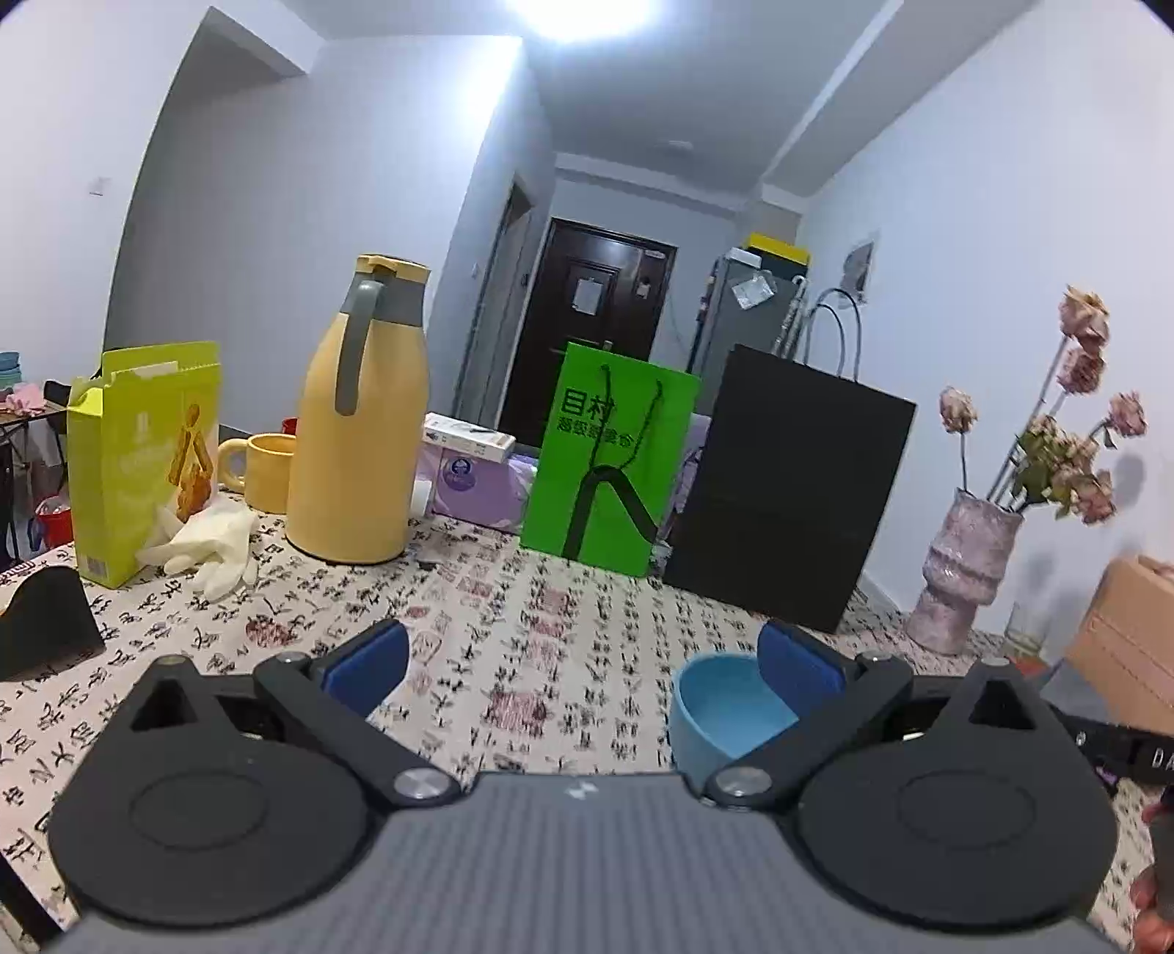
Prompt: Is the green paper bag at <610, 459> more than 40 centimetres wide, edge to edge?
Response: no

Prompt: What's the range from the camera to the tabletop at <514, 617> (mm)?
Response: ~535 millimetres

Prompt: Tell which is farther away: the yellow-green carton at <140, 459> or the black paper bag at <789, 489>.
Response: the black paper bag

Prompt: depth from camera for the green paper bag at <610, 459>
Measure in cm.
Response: ~69.5 centimetres

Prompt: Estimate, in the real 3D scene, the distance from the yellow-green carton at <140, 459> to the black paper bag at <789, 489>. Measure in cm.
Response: ~71.6 centimetres

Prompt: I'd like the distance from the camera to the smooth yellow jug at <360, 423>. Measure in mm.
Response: ~496 millimetres

